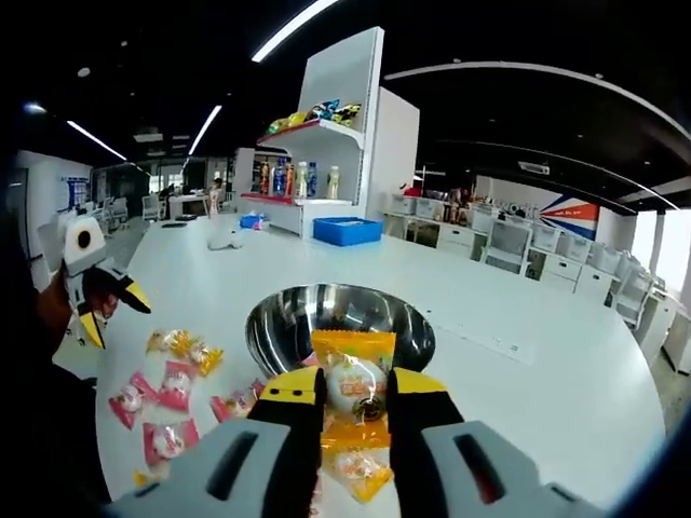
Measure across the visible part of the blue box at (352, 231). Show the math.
Real size ~ 30.8 cm
Endpoints: (313, 231), (381, 231)
Apparent size = 381 - 313 = 68 px
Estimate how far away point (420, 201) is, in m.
2.540
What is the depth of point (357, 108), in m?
1.030
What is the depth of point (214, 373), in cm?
22.7
